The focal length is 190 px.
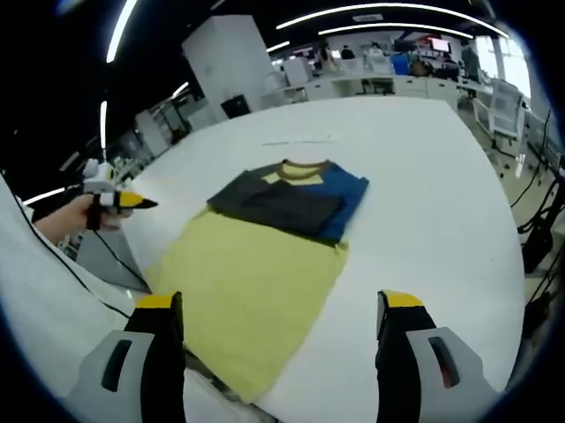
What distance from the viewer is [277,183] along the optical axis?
394 millimetres

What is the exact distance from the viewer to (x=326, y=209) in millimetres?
298

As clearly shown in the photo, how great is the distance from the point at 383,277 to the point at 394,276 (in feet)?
0.046

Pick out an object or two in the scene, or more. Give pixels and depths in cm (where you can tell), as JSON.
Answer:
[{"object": "soft folded garment", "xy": [287, 198], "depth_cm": 35.8}, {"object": "wide white table", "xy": [441, 204]}, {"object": "smooth yellow rectangular template", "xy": [252, 285], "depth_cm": 25.0}]

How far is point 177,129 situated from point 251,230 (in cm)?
697.0

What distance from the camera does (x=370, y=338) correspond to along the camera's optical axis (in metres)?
0.149

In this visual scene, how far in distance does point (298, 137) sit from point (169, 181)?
0.656 metres

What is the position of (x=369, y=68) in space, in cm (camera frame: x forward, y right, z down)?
(156.7, 108.6, -175.2)

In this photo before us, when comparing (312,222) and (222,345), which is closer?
(222,345)

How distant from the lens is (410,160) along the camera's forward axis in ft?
1.062

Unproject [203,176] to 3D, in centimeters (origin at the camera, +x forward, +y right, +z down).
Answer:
(63.7, -27.9, -13.1)

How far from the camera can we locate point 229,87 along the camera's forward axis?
8.687 ft

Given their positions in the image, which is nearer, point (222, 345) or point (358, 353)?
point (358, 353)

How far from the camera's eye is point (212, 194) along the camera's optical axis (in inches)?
19.87

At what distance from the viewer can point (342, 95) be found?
2.160 meters

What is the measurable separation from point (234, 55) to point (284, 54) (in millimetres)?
2717

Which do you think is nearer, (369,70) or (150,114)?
(369,70)

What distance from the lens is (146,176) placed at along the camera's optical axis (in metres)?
1.250
